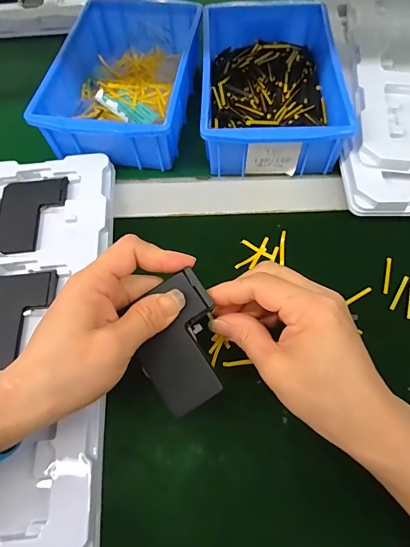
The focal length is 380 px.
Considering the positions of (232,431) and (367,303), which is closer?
(232,431)

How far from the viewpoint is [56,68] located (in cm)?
36.4

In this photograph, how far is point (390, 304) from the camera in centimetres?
30.3

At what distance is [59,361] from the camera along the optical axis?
0.667ft

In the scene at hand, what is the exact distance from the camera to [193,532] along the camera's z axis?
0.25 meters

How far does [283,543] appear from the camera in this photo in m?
0.24

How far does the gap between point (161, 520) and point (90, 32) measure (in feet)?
1.55

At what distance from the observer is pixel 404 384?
280mm

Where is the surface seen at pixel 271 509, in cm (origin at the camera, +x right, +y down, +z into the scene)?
(4.3, 15.2, 25.1)

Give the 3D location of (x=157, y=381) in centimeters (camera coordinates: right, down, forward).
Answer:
(-3.0, 6.9, 24.6)

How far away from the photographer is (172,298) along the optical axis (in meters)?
0.24

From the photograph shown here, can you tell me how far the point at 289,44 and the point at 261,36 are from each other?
0.04m

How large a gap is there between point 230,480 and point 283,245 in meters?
0.18

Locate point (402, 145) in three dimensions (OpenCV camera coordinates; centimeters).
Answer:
(17.6, -11.4, 32.4)

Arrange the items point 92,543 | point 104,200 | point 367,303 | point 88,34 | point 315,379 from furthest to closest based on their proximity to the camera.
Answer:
point 88,34
point 104,200
point 367,303
point 92,543
point 315,379

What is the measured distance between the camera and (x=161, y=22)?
0.42 metres

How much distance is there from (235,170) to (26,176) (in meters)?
0.20

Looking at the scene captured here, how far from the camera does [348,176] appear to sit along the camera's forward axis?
13.27 inches

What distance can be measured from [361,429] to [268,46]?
0.41 metres

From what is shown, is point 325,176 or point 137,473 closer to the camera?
point 137,473

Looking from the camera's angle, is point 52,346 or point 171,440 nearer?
point 52,346

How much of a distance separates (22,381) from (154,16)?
0.42 meters

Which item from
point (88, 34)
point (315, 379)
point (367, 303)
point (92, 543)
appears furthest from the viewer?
point (88, 34)
